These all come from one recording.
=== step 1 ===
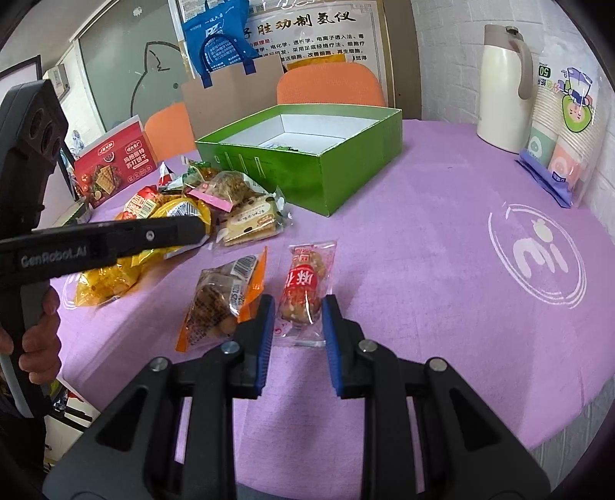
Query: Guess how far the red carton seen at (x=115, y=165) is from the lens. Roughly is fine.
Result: 18 inches
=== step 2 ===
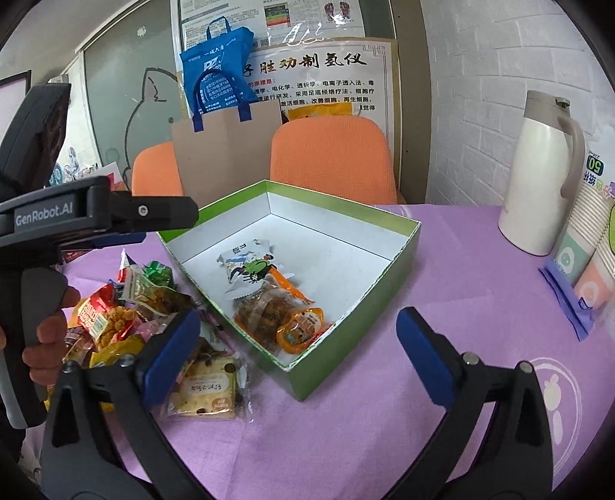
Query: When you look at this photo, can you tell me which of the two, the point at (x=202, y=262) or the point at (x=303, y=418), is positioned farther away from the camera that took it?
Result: The point at (x=202, y=262)
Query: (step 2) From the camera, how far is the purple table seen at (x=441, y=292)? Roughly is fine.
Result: 9 inches
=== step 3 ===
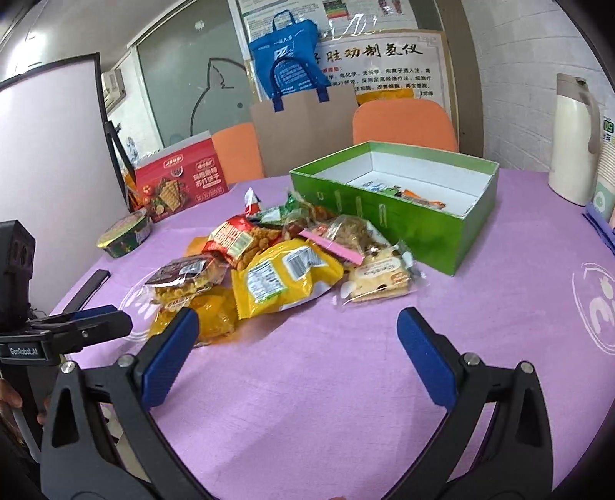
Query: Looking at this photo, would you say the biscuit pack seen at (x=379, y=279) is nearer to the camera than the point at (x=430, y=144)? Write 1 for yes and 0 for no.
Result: 1
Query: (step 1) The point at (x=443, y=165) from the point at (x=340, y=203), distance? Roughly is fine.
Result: 7 inches
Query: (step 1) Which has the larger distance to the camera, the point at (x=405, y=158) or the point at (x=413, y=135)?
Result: The point at (x=413, y=135)
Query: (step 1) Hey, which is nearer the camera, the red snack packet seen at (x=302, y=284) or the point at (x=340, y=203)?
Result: The red snack packet seen at (x=302, y=284)
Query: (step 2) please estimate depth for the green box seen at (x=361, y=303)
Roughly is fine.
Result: 6 inches
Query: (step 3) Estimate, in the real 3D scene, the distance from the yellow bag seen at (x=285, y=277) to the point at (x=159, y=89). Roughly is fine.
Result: 66 inches
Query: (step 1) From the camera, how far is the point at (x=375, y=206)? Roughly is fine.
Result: 9 inches
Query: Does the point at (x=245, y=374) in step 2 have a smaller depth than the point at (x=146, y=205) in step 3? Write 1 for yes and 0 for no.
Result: 1
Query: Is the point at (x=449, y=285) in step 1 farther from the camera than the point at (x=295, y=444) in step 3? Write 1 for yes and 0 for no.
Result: 1
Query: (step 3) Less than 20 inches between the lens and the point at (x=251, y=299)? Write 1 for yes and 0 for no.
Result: 1
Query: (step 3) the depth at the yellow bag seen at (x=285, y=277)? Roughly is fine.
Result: 9 inches
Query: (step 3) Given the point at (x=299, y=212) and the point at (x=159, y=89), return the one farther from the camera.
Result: The point at (x=159, y=89)
